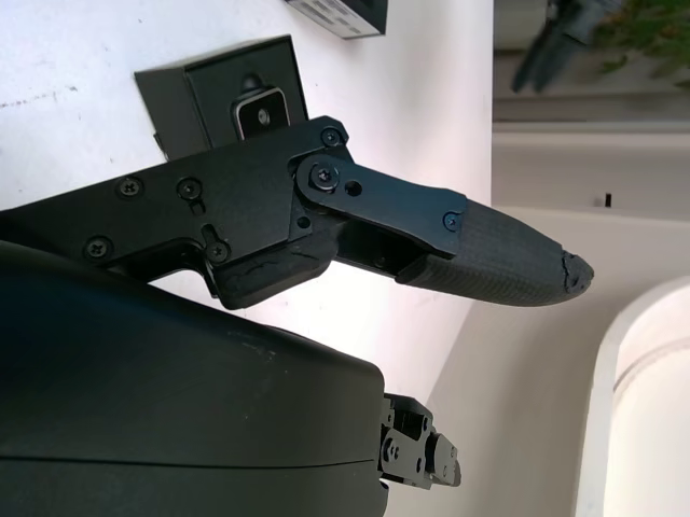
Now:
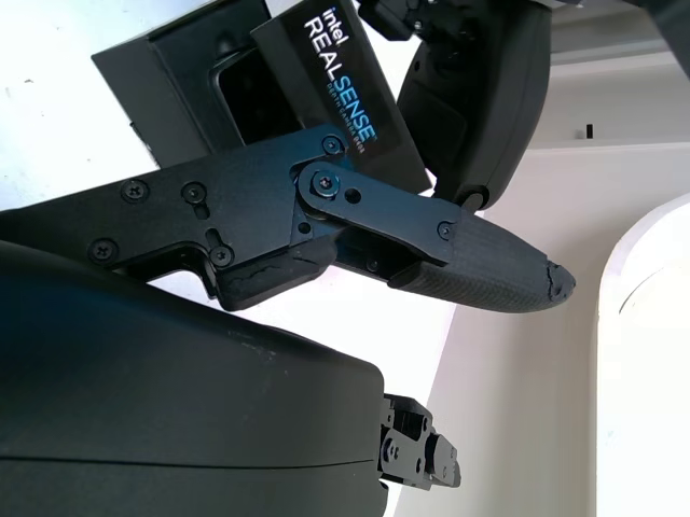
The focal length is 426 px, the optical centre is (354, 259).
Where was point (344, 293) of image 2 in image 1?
[338, 323]
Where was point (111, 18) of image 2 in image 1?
[154, 45]
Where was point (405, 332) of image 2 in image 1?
[398, 372]
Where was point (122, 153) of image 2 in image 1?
[143, 160]
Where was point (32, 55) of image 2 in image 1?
[81, 68]
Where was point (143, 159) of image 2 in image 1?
hidden
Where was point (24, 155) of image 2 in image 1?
[56, 151]
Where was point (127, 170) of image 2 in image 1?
hidden
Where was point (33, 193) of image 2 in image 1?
[58, 184]
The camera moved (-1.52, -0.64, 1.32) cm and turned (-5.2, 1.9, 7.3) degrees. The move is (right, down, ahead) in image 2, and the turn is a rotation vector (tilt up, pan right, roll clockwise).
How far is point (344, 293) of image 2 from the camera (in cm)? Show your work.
In image 1: (338, 323)
Lens distortion: small
With the camera's turn undone = (338, 323) rotated by (5.2, -1.9, -7.3) degrees = (330, 286)
Disparity in x = 330 − 344 = -14 px
Pixels from centre = 330 − 354 = -24 px
Depth = (focal length × move right − pixels from centre × move ahead) ÷ disparity = (426 × (-1.52) − (-24) × 1.32) ÷ (-14) = (-647.52 − (-31.68)) ÷ (-14) = -615.84 ÷ (-14) = 44.0 cm
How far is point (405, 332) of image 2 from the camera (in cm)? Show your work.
In image 1: (398, 372)
Lens distortion: small
With the camera's turn undone = (398, 372) rotated by (5.2, -1.9, -7.3) degrees = (394, 326)
Disparity in x = 394 − 405 = -11 px
Pixels from centre = 394 − 354 = 40 px
Depth = (focal length × move right − pixels from centre × move ahead) ÷ disparity = (426 × (-1.52) − 40 × 1.32) ÷ (-11) = (-647.52 − 52.8) ÷ (-11) = -700.32 ÷ (-11) = 63.7 cm
